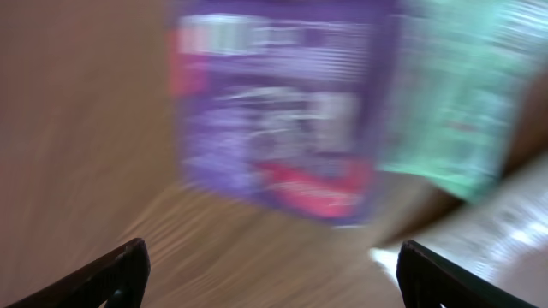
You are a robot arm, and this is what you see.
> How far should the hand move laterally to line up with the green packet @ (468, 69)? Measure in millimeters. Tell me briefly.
121 millimeters right, roughly.
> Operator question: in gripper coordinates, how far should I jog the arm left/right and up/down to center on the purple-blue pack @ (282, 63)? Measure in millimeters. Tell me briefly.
Go 7 millimeters right and 47 millimeters up.
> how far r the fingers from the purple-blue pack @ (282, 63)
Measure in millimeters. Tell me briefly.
That's about 139 millimeters.
